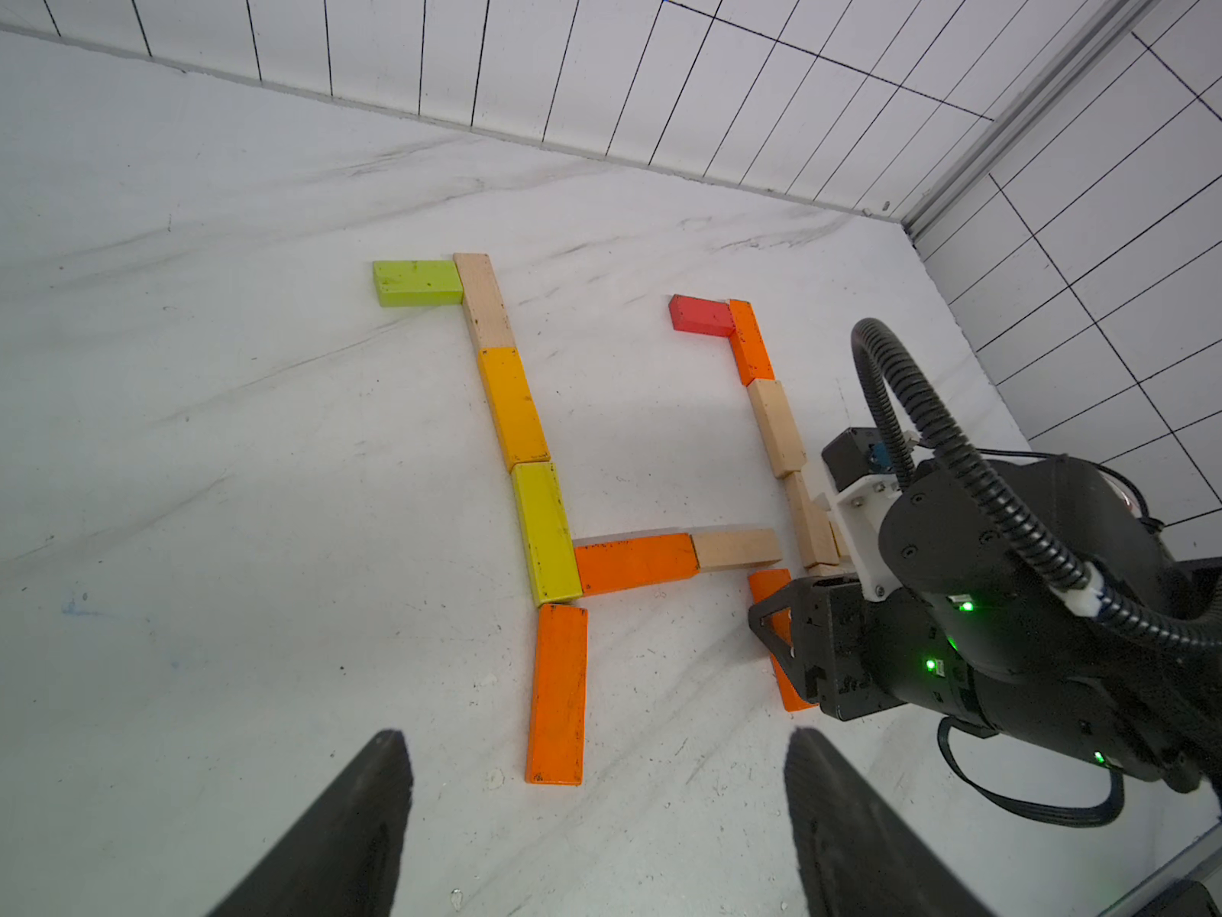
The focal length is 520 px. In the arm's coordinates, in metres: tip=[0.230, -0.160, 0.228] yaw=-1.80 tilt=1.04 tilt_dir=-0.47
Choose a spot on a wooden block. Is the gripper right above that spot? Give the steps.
Wooden block: pixel (488, 319)
Where the gripper would land: (434, 771)
Gap right in the picture ≈ -0.002 m
Gap up in the picture ≈ 0.276 m
Picture right, in the arm's axes = (cos(yaw), sin(yaw)) = (cos(-1.80), sin(-1.80)) = (-0.227, -0.974)
Picture up, in the arm's axes = (-sin(yaw), cos(yaw)) = (0.974, -0.227)
Move = gap right × picture right + gap up × picture up = -0.002 × (-0.227, -0.974) + 0.276 × (0.974, -0.227) = (0.269, -0.061) m
Goal = tip + move = (0.230, -0.160) + (0.269, -0.061) = (0.499, -0.221) m
Distance to move = √(0.269² + (-0.061)²) = 0.276 m
Lined up (within 0.02 m)? 0.276 ≥ 0.02, so no
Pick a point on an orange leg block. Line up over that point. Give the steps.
Orange leg block: pixel (559, 682)
Where the gripper would land: (434, 771)
Gap right in the picture ≈ 0.062 m
Gap up in the picture ≈ 0.040 m
Picture right, in the arm's axes = (cos(yaw), sin(yaw)) = (cos(-1.80), sin(-1.80)) = (-0.227, -0.974)
Picture up, in the arm's axes = (-sin(yaw), cos(yaw)) = (0.974, -0.227)
Move = gap right × picture right + gap up × picture up = 0.062 × (-0.227, -0.974) + 0.040 × (0.974, -0.227) = (0.025, -0.069) m
Goal = tip + move = (0.230, -0.160) + (0.025, -0.069) = (0.255, -0.229) m
Distance to move = √(0.025² + (-0.069)²) = 0.073 m
Lined up already (within 0.02 m)? 0.073 ≥ 0.02, so no
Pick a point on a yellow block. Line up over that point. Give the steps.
Yellow block: pixel (534, 475)
Where the gripper would land: (434, 771)
Gap right in the picture ≈ 0.041 m
Gap up in the picture ≈ 0.160 m
Picture right, in the arm's axes = (cos(yaw), sin(yaw)) = (cos(-1.80), sin(-1.80)) = (-0.227, -0.974)
Picture up, in the arm's axes = (-sin(yaw), cos(yaw)) = (0.974, -0.227)
Move = gap right × picture right + gap up × picture up = 0.041 × (-0.227, -0.974) + 0.160 × (0.974, -0.227) = (0.147, -0.076) m
Goal = tip + move = (0.230, -0.160) + (0.147, -0.076) = (0.377, -0.236) m
Distance to move = √(0.147² + (-0.076)²) = 0.165 m
Lined up already (within 0.02 m)? 0.165 ≥ 0.02, so no
